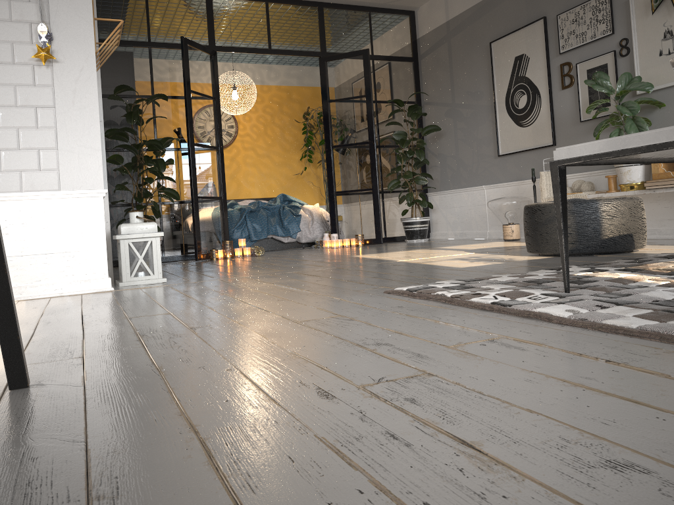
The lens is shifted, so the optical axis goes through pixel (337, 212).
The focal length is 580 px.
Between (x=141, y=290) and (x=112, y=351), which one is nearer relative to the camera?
(x=112, y=351)

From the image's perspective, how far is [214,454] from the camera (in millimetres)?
818

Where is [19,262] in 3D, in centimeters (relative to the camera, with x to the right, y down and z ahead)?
(-177, 28, 324)

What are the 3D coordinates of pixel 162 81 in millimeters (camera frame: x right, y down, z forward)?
(-1887, -1420, 6311)

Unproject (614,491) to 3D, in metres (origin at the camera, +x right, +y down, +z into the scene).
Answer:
(0.30, 0.31, 0.64)

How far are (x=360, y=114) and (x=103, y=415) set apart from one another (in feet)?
20.0

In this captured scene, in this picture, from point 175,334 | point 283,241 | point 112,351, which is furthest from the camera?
point 283,241

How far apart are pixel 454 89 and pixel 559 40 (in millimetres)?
1699

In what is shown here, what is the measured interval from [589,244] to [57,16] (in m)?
3.37

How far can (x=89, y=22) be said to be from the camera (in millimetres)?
3414

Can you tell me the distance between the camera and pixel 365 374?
1187 millimetres

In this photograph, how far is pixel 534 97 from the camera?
5719 mm

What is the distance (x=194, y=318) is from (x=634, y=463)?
5.41 ft

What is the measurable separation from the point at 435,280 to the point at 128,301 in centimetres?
148

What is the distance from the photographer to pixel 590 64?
5.08 meters

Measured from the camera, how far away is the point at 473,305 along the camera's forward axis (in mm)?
1886

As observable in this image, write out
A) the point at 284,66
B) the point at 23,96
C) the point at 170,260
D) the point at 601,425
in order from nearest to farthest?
the point at 601,425 → the point at 23,96 → the point at 170,260 → the point at 284,66

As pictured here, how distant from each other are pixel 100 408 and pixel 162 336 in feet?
2.28

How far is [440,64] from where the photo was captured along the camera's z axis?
719 centimetres

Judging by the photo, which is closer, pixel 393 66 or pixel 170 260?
pixel 170 260

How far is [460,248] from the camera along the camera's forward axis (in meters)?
5.05

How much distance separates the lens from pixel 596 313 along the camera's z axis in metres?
1.56

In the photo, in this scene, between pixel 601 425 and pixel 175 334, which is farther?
pixel 175 334
